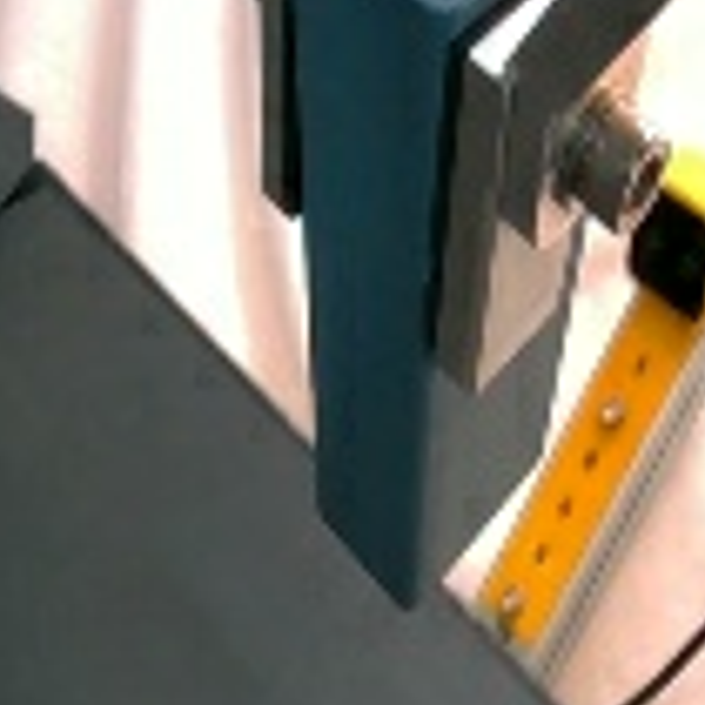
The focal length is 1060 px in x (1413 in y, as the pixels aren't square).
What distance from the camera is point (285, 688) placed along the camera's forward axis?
409 mm

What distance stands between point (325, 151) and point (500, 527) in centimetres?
41.5

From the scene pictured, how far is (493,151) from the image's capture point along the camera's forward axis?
112 millimetres

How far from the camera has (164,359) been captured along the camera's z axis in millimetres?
525

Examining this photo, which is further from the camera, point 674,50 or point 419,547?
point 674,50

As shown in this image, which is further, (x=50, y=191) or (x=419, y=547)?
(x=50, y=191)

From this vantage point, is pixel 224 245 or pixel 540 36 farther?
pixel 224 245

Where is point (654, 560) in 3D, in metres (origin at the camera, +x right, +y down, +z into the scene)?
(0.146, 0.076, 0.506)

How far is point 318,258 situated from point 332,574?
30.8 centimetres

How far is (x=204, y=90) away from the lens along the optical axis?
0.71 m

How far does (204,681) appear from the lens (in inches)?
16.17

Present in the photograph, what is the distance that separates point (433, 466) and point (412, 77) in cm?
5.3

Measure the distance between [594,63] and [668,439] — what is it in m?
0.41

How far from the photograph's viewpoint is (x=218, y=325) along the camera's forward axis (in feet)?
2.13

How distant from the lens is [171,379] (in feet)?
1.69

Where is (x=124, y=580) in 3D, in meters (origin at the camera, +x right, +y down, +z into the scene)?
(-0.097, 0.073, 0.441)

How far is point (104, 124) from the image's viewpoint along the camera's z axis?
0.74 metres

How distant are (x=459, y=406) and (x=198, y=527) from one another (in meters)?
0.32

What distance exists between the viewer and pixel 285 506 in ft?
1.53

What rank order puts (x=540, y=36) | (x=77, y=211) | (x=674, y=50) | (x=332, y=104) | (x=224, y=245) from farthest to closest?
(x=224, y=245) → (x=77, y=211) → (x=674, y=50) → (x=332, y=104) → (x=540, y=36)

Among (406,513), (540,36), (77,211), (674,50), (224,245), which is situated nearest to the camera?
(540,36)

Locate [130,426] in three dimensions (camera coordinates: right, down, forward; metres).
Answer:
(-0.105, 0.027, 0.495)

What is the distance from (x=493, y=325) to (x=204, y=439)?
37.4 centimetres
